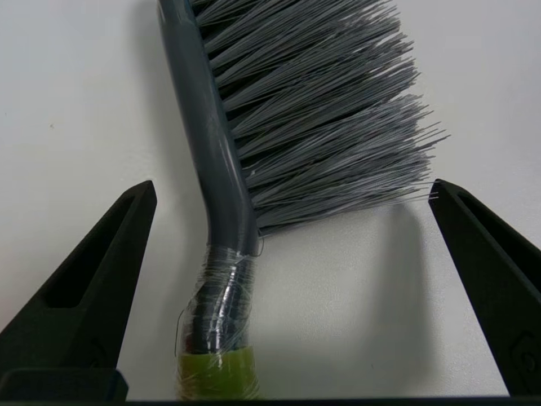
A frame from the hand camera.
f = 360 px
camera-to-pixel [124, 262] distance (inches) = 3.6
the brush at pixel [226, 225] vs pixel [540, 97] nearer camera = brush at pixel [226, 225]
closer to camera (pixel [524, 97] vs pixel [372, 49]) = pixel [372, 49]
pixel [40, 21] observed depth (inches) = 7.4
depth of pixel [425, 308] (inches) = 5.1
